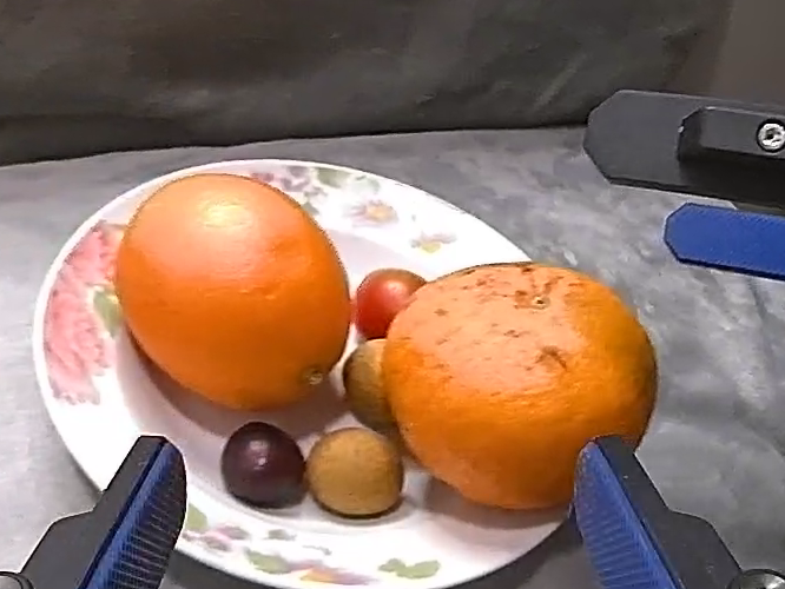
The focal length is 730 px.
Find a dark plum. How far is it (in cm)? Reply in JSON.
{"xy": [261, 462], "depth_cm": 18.9}
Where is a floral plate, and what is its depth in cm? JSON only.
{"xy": [103, 392], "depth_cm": 19.1}
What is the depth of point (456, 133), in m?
0.407
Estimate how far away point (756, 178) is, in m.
0.121
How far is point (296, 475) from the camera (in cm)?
19.3
